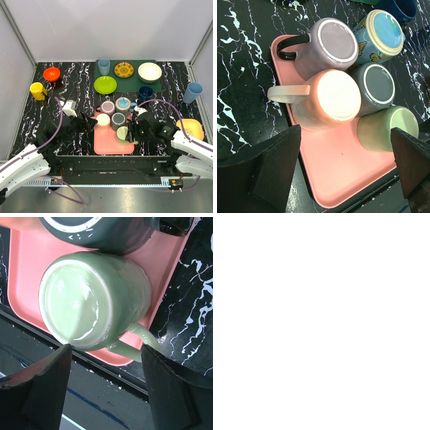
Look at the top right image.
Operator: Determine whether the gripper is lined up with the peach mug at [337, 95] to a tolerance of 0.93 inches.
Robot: no
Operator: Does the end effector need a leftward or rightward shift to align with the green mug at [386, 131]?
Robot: right
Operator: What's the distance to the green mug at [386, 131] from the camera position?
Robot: about 11.4 inches
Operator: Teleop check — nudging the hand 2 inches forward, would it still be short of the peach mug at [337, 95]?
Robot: yes
